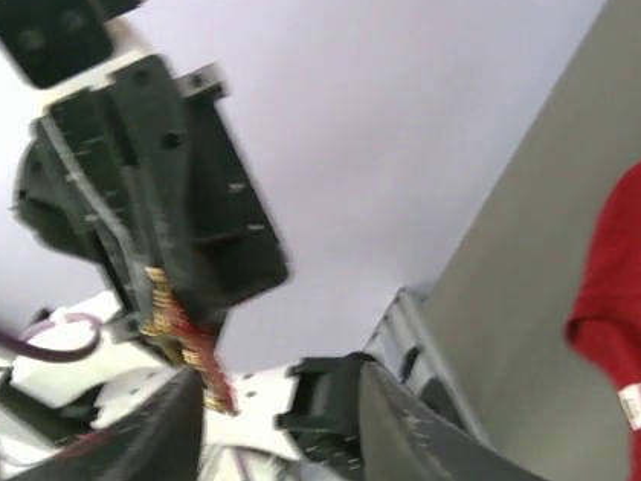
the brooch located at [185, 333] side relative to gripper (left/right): Left
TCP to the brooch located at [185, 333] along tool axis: 0.6 in
